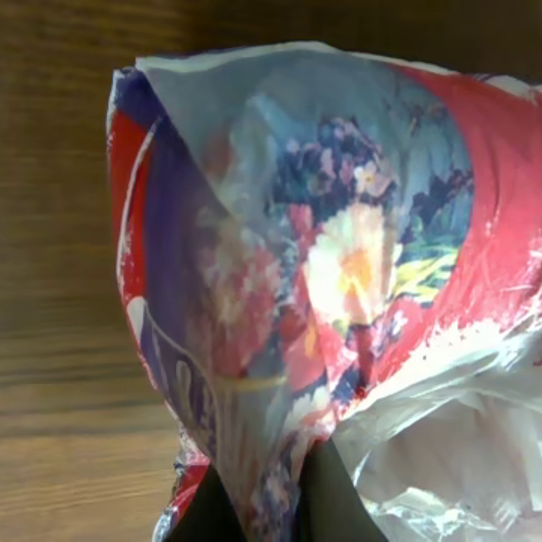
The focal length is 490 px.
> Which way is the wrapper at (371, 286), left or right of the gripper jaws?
Right for the wrapper at (371, 286).
